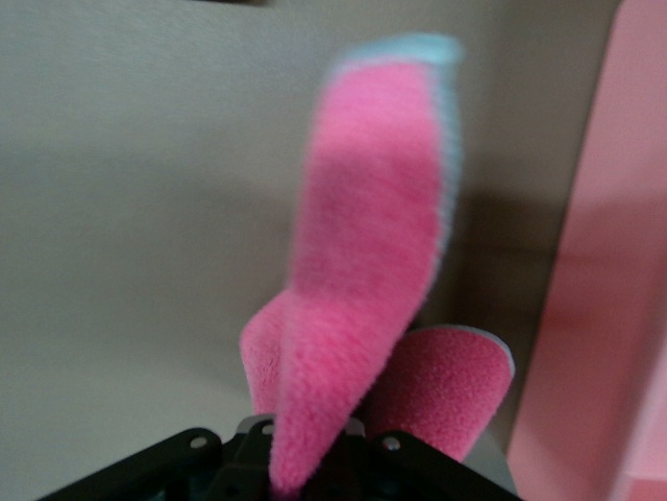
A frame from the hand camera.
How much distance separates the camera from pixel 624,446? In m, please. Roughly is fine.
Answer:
I'd estimate 0.17 meters.
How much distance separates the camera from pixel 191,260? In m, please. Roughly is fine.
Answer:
I'd estimate 0.24 meters.
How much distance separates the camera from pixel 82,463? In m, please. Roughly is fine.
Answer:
I'd estimate 0.29 meters.
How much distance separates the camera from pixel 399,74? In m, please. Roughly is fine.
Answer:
I'd estimate 0.21 meters.
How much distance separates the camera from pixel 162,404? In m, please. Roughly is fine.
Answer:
I'd estimate 0.28 meters.
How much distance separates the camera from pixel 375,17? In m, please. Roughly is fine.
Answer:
I'd estimate 0.20 meters.
